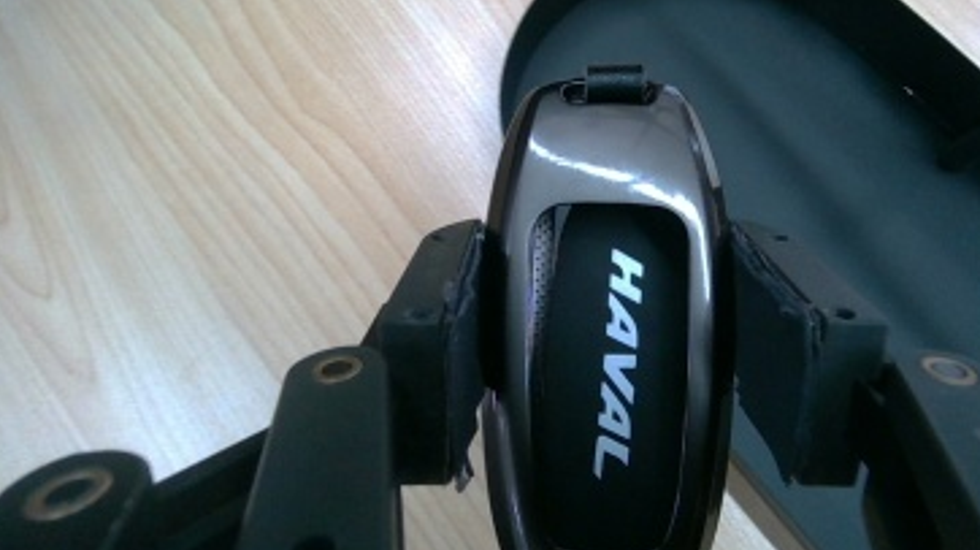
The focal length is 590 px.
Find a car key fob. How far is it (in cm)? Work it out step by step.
Location: (607, 345)
Edge pixels: (488, 311), (726, 311)
Size in pixels = 726 - 488 = 238 px
Physical size ≈ 3.6 cm
Depth = focal length * physical size / size in pixels = 590 * 3.6 / 238 = 8.9 cm
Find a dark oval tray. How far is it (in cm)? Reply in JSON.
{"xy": [827, 85], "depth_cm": 23.7}
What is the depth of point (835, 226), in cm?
22.3
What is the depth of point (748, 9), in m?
0.247
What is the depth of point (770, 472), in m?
0.202
